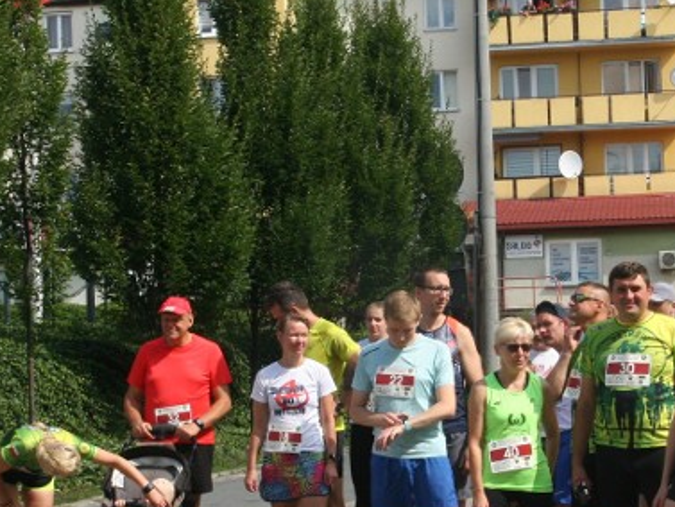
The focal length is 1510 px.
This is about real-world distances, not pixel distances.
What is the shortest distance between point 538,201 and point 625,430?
4509 centimetres

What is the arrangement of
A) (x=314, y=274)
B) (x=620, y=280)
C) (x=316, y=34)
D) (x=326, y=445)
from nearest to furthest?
(x=620, y=280) → (x=326, y=445) → (x=314, y=274) → (x=316, y=34)

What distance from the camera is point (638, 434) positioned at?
7.55 m

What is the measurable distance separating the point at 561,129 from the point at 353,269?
23515 millimetres

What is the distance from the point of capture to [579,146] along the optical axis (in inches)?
2123

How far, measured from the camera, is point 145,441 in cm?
982

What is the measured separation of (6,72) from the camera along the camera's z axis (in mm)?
15292

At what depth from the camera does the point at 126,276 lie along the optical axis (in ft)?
66.0

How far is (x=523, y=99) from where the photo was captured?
177ft

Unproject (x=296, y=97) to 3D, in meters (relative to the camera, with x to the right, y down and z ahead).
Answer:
(-0.64, -2.44, 23.99)

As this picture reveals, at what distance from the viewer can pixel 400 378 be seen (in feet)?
27.5

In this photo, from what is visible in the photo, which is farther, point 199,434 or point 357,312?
point 357,312

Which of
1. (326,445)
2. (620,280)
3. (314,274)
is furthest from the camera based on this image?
(314,274)

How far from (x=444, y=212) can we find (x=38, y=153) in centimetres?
1977

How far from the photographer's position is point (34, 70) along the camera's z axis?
18.0m

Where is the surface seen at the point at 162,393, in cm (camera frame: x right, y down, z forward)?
(-115, 92, 995)

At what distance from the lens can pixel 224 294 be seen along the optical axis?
68.2ft

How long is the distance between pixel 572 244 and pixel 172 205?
31.7 m

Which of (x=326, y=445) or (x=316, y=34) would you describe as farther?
(x=316, y=34)

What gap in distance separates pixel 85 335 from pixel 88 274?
7.98 feet

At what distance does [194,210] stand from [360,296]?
37.1ft

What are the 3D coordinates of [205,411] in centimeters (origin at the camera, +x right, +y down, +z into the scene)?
(-87, 104, 1001)

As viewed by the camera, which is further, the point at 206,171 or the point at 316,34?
the point at 316,34
